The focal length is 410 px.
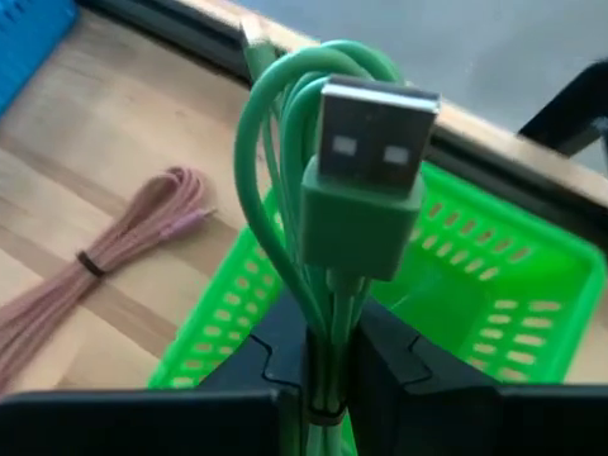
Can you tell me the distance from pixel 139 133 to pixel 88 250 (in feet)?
0.229

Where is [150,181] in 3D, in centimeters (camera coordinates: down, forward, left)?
(-2.3, 20.4, 7.8)

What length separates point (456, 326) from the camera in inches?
7.39

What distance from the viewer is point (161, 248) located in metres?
0.208

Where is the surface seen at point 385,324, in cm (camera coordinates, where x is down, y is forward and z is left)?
(1.9, 7.9, -1.6)

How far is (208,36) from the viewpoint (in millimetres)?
222

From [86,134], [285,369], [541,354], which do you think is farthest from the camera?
[86,134]

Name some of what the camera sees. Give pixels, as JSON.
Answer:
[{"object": "green USB cable", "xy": [362, 190]}]

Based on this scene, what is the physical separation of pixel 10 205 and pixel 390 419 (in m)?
0.234

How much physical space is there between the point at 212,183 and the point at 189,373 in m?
0.105

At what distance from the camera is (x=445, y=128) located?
206 millimetres

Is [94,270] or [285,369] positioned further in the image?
[94,270]

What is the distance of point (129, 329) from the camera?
0.199 metres

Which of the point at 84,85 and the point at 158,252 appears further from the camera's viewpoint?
the point at 84,85

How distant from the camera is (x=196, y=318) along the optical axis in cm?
14.2

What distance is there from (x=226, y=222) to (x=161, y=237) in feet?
0.109

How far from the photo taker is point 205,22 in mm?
222

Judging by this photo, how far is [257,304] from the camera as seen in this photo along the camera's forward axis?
0.510 feet
